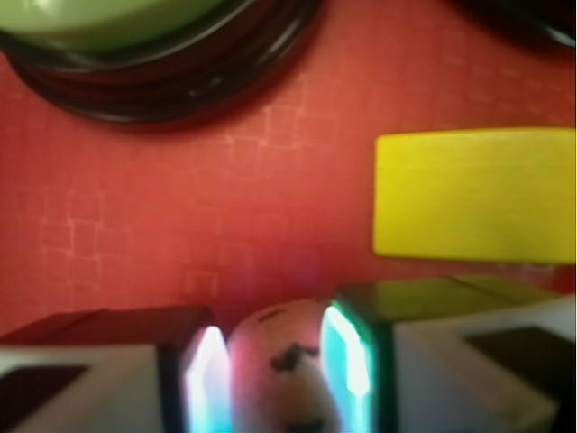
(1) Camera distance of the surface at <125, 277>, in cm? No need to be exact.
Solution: Around 8 cm
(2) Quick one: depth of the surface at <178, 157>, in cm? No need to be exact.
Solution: Around 7 cm
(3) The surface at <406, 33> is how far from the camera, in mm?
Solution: Around 69 mm
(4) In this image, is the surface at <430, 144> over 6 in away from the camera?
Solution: No
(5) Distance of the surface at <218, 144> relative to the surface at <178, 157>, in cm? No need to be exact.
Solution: Around 1 cm
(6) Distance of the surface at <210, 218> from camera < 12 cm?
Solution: Yes
